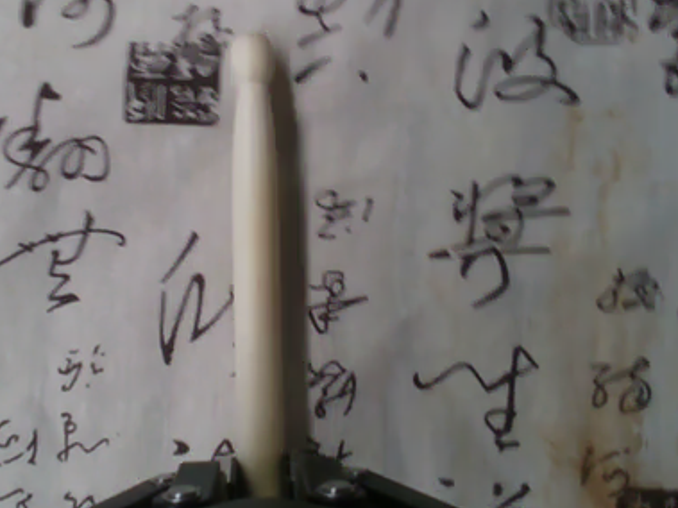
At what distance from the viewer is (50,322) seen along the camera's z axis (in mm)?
264

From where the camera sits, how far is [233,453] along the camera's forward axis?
0.266 m

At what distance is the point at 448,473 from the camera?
0.269 meters

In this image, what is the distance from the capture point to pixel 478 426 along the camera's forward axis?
27.0cm

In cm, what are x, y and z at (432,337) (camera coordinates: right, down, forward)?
(3.0, 2.7, 26.9)

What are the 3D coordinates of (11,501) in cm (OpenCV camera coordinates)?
(-10.9, 8.3, 26.4)

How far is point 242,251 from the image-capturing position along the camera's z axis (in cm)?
23.2

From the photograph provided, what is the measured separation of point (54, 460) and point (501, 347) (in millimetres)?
153

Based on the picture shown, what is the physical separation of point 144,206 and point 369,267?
0.078 meters

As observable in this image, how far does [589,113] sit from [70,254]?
0.579 ft

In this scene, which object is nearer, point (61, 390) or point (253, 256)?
point (253, 256)

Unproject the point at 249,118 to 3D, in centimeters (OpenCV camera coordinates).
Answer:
(-2.7, -4.0, 23.8)

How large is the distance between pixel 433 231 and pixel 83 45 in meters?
0.132

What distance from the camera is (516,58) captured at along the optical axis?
269 millimetres

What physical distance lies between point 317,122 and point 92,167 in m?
0.076

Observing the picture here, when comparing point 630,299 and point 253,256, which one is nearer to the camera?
point 253,256

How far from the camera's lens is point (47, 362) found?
26.4cm

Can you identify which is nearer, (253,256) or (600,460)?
(253,256)

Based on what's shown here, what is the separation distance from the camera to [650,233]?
272 millimetres

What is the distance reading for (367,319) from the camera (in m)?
0.268

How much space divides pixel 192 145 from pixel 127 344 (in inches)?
2.73
